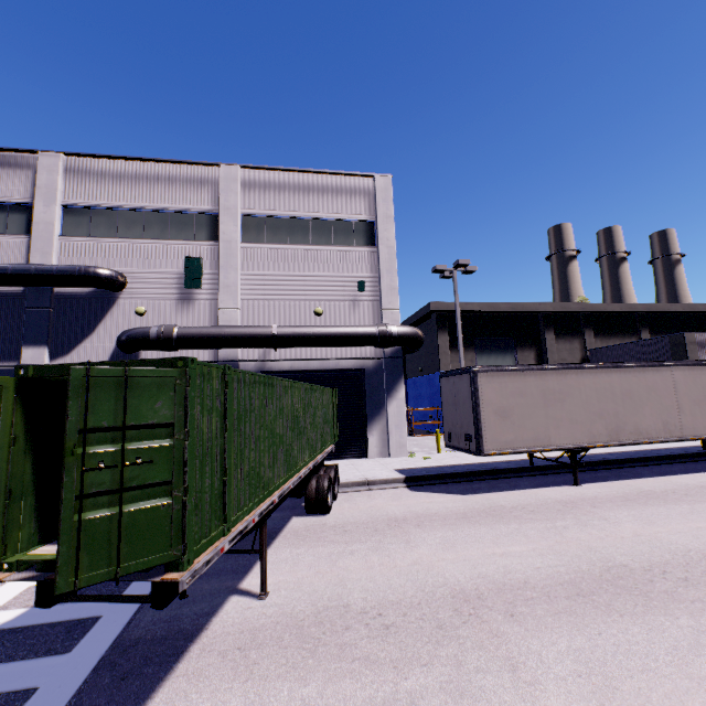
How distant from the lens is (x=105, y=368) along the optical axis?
10.9ft

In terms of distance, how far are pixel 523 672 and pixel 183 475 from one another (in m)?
4.36

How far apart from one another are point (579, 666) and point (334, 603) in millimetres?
3231

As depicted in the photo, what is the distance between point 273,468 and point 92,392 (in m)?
3.83

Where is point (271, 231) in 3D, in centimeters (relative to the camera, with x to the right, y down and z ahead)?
(-416, -625, 1811)

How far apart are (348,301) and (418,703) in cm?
1583

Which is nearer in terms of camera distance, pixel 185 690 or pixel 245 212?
pixel 185 690

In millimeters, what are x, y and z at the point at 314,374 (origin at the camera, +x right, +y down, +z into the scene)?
(-1905, 1077, 17672)

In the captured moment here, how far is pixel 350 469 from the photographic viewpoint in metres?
14.8

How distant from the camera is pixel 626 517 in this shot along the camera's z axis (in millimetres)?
8609

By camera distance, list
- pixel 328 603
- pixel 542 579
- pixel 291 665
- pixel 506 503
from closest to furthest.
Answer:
pixel 291 665
pixel 328 603
pixel 542 579
pixel 506 503

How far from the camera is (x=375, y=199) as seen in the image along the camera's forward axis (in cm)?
1902

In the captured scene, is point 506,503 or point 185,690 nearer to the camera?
point 185,690

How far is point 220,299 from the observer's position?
16.9m

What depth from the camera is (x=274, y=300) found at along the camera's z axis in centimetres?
1750

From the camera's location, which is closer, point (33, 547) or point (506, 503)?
point (33, 547)

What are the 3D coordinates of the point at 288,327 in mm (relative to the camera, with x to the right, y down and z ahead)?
(-2948, -1184, 16125)

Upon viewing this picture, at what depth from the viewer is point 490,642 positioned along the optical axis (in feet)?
14.7

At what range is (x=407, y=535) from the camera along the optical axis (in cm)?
809

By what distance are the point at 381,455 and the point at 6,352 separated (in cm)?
1723

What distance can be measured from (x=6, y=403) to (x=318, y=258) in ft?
50.9

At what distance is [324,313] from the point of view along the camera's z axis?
58.6 feet

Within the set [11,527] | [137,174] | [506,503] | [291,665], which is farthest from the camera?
[137,174]
